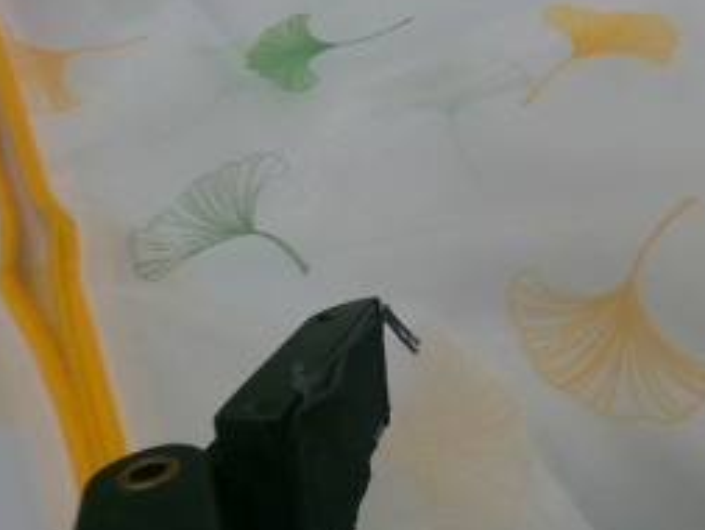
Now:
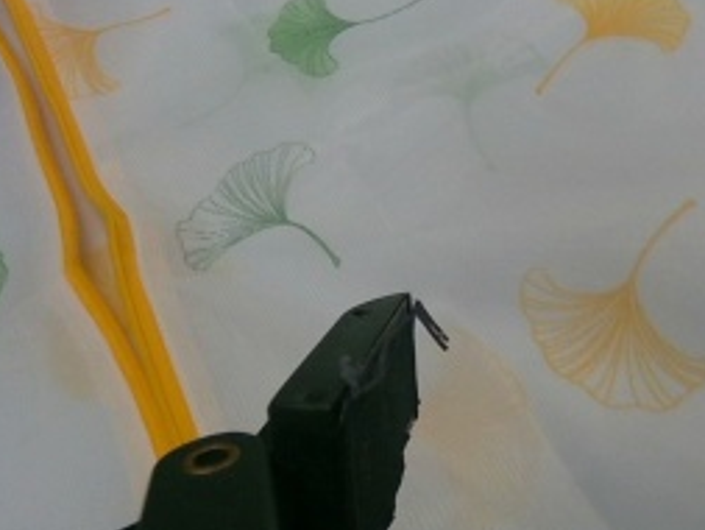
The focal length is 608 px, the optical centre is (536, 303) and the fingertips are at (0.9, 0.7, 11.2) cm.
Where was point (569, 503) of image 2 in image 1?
[566, 528]
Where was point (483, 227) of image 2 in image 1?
[467, 232]
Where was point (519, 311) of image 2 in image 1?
[507, 317]
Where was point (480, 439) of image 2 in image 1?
[462, 457]
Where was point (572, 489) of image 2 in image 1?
[570, 512]
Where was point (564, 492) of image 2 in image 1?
[559, 515]
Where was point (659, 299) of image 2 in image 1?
[661, 303]
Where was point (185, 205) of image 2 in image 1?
[143, 216]
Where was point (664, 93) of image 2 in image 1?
[656, 103]
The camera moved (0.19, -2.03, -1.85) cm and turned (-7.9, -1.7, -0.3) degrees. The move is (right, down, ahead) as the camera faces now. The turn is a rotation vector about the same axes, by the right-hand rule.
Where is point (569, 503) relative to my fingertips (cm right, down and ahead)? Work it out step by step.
Same point in image 1: (566, 528)
Lens distortion: small
Without the rotation = (566, 528) rotated by (7.9, 1.7, 0.3) degrees = (582, 437)
Shift in y = 437 - 503 = -66 px
Pixels from centre = 437 - 303 = 134 px
Depth = (focal length * move down - pixels from centre * move ahead) / shift = (608 * (-2.03) - 134 * (-1.85)) / (-66) = (-1234.24 - (-247.9)) / (-66) = -986.34 / (-66) = 14.9 cm
Right of the camera = (x - centre x) * depth / focal length = (569 - 536) * 14.9 / 608 = 0.8 cm
Down from the camera = (y - centre y) * depth / focal length = (503 - 303) * 14.9 / 608 = 4.9 cm
Offset = (right, down, depth) - fingertips = (0.8, 4.9, 14.9) - (0.9, 0.7, 11.2) = (-0.1, 4.2, 3.7) cm
Between the fingers? no
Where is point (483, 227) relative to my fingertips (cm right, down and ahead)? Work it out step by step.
Same point in image 1: (467, 232)
Lens distortion: small
Without the rotation = (467, 232) rotated by (7.9, 1.7, 0.3) degrees = (484, 145)
Shift in y = 145 - 227 = -82 px
Pixels from centre = 145 - 303 = -158 px
Depth = (focal length * move down - pixels from centre * move ahead) / shift = (608 * (-2.03) - (-158) * (-1.85)) / (-82) = (-1234.24 - 292.3) / (-82) = -1526.54 / (-82) = 18.6 cm
Right of the camera = (x - centre x) * depth / focal length = (483 - 536) * 18.6 / 608 = -1.6 cm
Down from the camera = (y - centre y) * depth / focal length = (227 - 303) * 18.6 / 608 = -2.3 cm
Offset = (right, down, depth) - fingertips = (-1.6, -2.3, 18.6) - (0.9, 0.7, 11.2) = (-2.5, -3.0, 7.4) cm
Between the fingers? no
